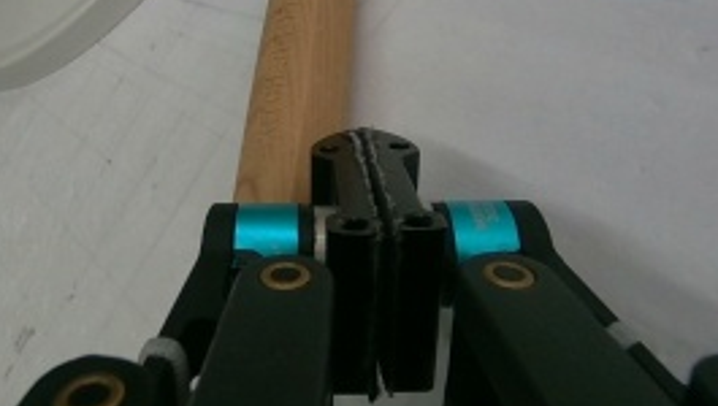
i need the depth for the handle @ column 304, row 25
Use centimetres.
11.1 cm
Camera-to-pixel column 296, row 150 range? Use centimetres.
9.9 cm
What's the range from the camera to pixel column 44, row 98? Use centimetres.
20.5 cm
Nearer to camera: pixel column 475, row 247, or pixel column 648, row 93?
pixel column 475, row 247
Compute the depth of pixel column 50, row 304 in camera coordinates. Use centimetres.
16.1 cm
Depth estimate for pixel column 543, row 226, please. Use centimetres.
8.8 cm
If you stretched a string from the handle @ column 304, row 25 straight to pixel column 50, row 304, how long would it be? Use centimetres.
11.1 cm
